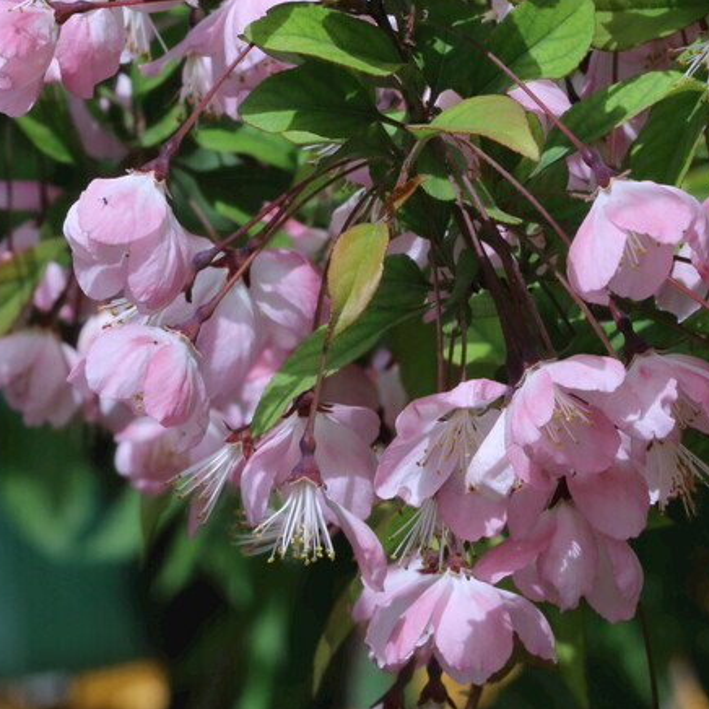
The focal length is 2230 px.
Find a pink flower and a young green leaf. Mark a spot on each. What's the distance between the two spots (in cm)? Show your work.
Pink flower: at (449, 623), depth ~ 42.7 cm
Young green leaf: at (487, 124), depth ~ 39.9 cm
Gap in the image plane ~ 9.3 cm
Depth gap = 42.7 - 39.9 = 2.8 cm
Distance = sqrt(gap in the image plane**2 + depth gap**2) = sqrt(9.3**2 + 2.8**2) = 9.7 cm
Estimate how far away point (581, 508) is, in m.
0.425
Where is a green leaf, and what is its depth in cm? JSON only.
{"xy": [347, 343], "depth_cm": 45.9}
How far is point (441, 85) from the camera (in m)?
0.447
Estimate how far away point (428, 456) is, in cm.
42.4
